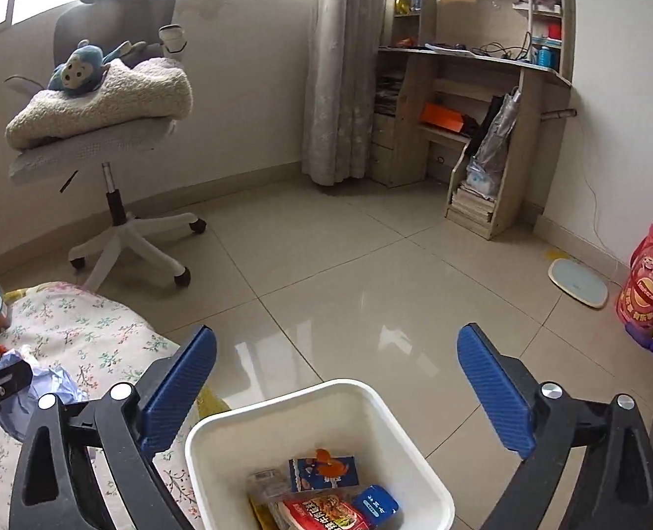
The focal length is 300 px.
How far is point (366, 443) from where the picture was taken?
1.170ft

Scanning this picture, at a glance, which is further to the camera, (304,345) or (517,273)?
(517,273)

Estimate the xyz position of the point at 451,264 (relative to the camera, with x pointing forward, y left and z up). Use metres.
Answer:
(0.988, -0.427, -0.001)

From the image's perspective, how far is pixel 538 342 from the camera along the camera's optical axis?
0.682 meters

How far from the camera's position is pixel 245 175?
1.417 meters

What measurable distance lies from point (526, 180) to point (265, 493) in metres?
1.422

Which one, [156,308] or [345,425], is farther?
[156,308]

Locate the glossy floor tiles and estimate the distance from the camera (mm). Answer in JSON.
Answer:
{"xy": [363, 311], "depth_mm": 812}

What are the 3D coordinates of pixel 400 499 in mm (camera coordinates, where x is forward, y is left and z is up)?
(301, -91, -309)

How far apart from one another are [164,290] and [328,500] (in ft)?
2.454

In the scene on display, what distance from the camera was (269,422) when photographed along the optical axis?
1.040ft

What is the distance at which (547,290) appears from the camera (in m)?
0.849

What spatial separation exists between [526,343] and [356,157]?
1112 millimetres

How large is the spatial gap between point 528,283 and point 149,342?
1.084 m

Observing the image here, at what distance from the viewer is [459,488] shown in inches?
16.54

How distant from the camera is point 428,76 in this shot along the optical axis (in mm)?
1256

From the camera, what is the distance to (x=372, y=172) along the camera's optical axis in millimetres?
1543

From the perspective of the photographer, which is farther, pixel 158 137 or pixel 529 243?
pixel 529 243
